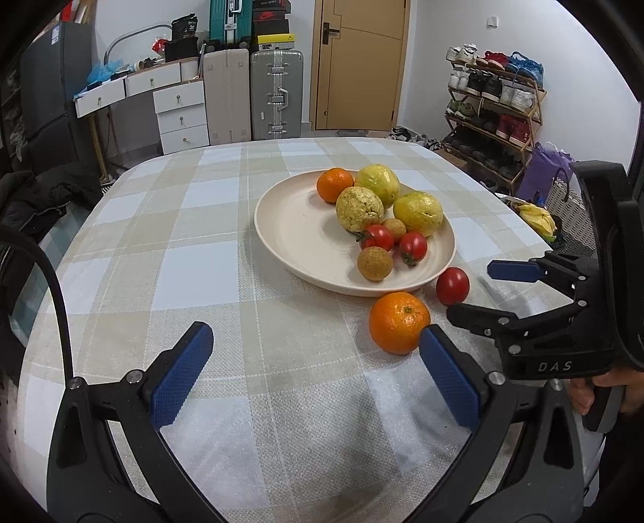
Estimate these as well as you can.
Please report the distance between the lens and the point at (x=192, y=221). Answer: Maybe 25.6 centimetres.
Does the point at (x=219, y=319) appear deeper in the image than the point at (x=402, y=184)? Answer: No
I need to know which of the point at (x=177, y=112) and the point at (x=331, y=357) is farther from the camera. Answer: The point at (x=177, y=112) is further.
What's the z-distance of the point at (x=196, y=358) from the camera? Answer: Roughly 9.0 centimetres.
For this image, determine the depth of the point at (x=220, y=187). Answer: Roughly 31.6 centimetres.
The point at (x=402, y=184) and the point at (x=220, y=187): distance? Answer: Roughly 24.1 centimetres in a straight line.
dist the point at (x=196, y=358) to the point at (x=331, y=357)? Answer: Around 9.0 centimetres.
